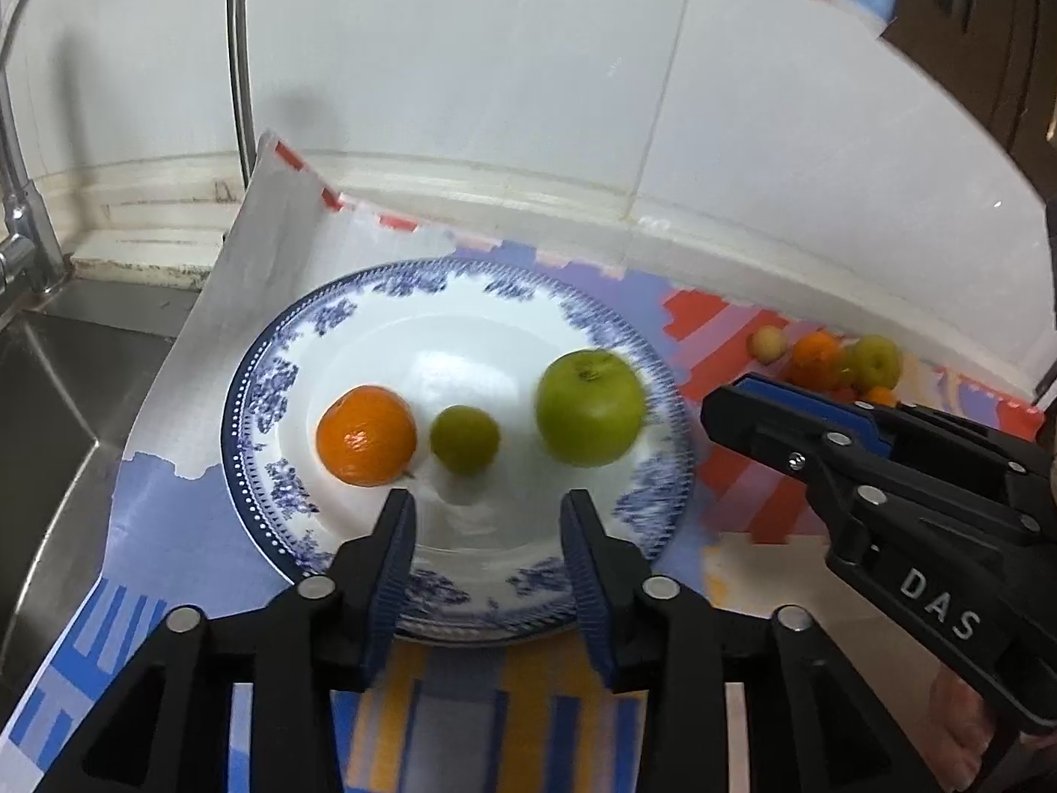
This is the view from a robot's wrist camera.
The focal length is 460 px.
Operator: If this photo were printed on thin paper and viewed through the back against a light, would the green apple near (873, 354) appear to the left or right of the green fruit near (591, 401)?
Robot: left
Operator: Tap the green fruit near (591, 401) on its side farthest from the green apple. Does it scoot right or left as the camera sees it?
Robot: right
